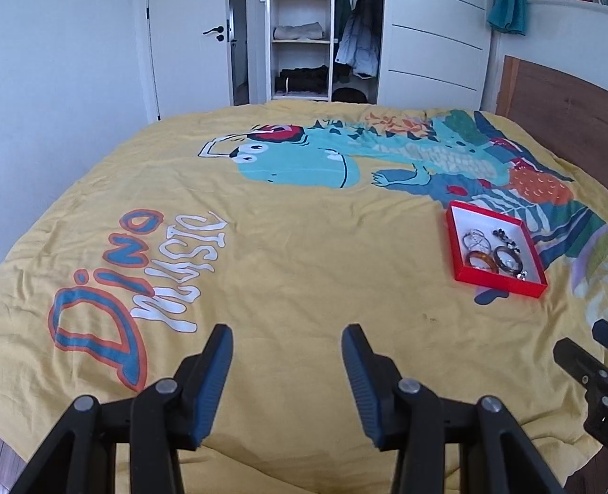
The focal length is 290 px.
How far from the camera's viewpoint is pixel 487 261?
0.489 meters

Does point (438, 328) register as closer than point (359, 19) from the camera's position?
Yes

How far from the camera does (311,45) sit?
1636 millimetres

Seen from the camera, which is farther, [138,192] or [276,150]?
[276,150]

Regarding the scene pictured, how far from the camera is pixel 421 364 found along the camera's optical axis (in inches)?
13.15

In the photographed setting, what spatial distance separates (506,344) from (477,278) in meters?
0.133

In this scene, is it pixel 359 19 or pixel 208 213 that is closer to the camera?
pixel 208 213

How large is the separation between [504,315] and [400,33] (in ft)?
5.361

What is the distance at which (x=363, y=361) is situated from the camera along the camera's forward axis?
9.2 centimetres

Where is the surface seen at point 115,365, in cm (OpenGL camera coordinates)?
(-24.1, -15.3, -29.3)

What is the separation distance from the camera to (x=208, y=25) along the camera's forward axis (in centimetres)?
146.6

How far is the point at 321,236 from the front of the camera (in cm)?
53.2

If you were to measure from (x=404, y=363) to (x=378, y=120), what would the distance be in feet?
3.498

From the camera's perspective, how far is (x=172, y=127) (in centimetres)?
107.5

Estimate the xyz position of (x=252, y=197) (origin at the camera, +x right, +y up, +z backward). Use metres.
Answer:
(-0.111, 0.108, -0.619)

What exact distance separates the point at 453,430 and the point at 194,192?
26.02 inches

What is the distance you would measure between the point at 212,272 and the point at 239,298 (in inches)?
2.81

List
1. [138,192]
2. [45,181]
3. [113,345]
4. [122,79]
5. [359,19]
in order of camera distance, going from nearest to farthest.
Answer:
[113,345]
[138,192]
[45,181]
[359,19]
[122,79]

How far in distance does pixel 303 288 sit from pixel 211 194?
0.334 m

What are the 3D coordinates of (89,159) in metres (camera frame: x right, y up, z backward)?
(-1.422, 0.604, -1.485)

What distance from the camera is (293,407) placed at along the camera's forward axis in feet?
0.939

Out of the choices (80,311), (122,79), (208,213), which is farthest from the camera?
(122,79)

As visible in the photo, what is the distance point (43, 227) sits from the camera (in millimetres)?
531
